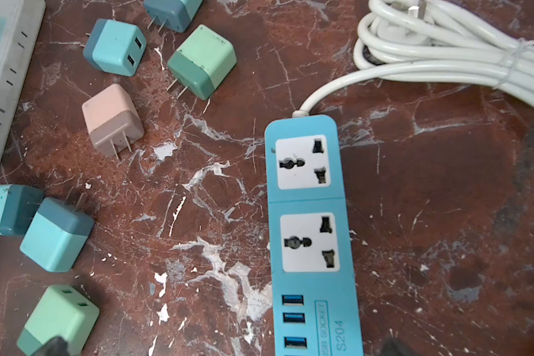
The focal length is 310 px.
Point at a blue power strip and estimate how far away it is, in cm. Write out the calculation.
Pixel: (314, 260)
Endpoints: (271, 261), (351, 254)
Apparent size = √((351 − 271)² + (261 − 254)²) = 80 px
Real size ≈ 4.8 cm
Distance from the camera = focal length × real size / apparent size = 310 × 4.8 / 80 = 18.6 cm
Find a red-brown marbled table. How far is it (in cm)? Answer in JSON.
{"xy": [460, 231], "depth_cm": 20.4}
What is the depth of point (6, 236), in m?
0.294
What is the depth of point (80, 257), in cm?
26.9
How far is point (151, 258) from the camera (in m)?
0.253
